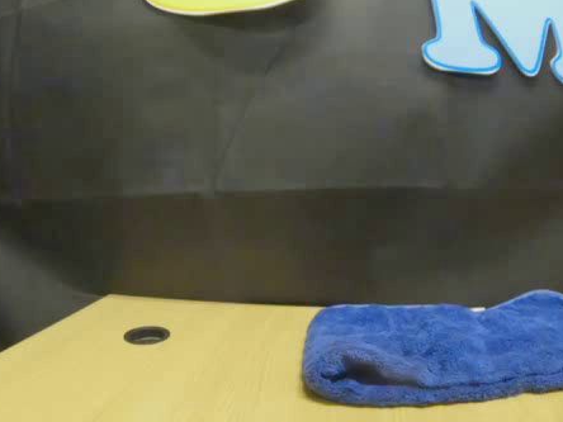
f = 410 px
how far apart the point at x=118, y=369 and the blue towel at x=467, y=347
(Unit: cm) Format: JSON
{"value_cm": 35.1}
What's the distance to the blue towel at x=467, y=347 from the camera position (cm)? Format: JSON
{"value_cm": 34.1}
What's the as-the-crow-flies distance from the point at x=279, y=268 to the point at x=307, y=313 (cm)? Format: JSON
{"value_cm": 8.6}
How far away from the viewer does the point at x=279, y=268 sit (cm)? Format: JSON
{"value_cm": 58.8}
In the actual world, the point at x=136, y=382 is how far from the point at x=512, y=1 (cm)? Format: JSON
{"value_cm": 80.9}
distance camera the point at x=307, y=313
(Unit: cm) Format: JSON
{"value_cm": 55.7}
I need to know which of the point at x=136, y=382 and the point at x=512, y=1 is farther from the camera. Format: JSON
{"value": "point at x=512, y=1"}
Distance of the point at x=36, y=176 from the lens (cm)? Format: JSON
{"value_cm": 58.7}
